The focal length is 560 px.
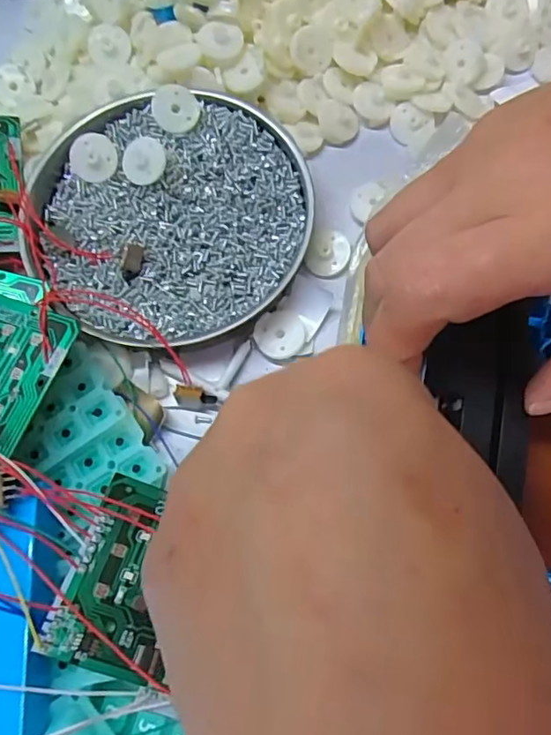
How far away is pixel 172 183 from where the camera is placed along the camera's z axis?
0.282 meters

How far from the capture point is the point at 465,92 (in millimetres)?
291

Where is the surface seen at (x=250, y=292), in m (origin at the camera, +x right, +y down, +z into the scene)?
(-0.012, -0.036, 0.271)

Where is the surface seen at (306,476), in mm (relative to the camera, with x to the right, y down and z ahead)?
(6, 20, 102)

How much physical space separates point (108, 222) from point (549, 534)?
0.787ft

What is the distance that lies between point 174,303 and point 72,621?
13.8 cm

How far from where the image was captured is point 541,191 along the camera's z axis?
0.468 ft

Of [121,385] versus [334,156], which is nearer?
[121,385]

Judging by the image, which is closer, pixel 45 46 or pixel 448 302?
pixel 448 302

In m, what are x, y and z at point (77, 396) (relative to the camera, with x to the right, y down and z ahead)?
(-0.084, 0.012, 0.241)

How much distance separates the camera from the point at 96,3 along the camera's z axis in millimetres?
306

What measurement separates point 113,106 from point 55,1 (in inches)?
4.11

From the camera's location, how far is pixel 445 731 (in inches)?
2.89

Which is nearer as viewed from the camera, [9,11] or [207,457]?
[207,457]

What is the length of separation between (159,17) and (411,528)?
312 mm

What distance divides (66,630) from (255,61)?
0.269 m

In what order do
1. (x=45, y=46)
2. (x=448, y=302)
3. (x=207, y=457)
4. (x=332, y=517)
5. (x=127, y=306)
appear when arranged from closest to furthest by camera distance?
(x=332, y=517), (x=207, y=457), (x=448, y=302), (x=127, y=306), (x=45, y=46)

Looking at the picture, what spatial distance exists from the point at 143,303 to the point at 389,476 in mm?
196

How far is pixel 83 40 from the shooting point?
0.312m

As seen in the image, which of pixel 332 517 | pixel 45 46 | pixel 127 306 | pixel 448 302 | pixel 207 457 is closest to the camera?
pixel 332 517

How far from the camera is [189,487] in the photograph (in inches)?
4.63

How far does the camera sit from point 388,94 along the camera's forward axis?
0.954 feet

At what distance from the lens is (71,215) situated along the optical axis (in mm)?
283
